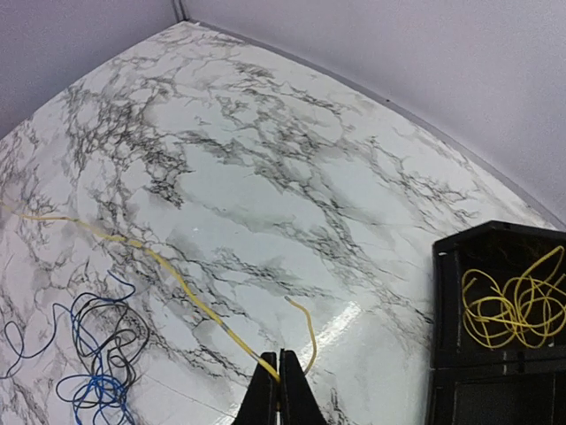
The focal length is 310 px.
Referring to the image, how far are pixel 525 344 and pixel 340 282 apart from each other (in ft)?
0.681

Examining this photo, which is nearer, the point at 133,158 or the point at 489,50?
the point at 489,50

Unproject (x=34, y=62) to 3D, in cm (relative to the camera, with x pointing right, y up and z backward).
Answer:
(-58.8, 35.9, -51.9)

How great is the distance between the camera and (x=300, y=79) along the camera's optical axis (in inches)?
18.68

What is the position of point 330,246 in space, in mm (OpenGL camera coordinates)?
(56, -37, -307)

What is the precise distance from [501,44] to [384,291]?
31.1cm

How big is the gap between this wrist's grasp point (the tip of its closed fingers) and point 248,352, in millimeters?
176

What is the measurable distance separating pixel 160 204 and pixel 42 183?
9.98 inches

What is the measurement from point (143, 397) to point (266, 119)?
1.243 feet

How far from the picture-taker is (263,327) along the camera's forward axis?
26.8 centimetres

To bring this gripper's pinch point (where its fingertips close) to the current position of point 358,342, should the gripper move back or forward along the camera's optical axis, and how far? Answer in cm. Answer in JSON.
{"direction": "forward", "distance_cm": 15.9}

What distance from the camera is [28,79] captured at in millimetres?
532

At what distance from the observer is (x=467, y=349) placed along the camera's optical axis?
0.229 meters

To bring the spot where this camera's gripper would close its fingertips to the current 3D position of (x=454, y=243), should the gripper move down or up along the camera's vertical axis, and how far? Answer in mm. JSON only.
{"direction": "up", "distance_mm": 21}

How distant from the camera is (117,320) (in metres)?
0.278

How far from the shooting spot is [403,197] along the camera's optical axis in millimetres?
332

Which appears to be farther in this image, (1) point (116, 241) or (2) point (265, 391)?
(1) point (116, 241)

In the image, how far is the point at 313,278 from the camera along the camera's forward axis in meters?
0.290

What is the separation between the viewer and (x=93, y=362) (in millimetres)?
251

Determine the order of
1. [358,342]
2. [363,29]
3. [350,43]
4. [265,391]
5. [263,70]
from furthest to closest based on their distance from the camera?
[263,70] > [350,43] > [363,29] > [358,342] > [265,391]

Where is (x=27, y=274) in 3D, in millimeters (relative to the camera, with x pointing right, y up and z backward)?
(-337, -88, -314)

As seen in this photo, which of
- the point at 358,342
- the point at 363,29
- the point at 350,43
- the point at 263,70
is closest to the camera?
the point at 358,342

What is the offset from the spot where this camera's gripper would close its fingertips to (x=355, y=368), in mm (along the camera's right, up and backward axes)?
(70, -88, -145)

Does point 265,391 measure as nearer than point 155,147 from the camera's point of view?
Yes

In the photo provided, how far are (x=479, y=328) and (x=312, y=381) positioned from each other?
0.170m

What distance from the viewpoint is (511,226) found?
0.701ft

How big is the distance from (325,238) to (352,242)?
0.029m
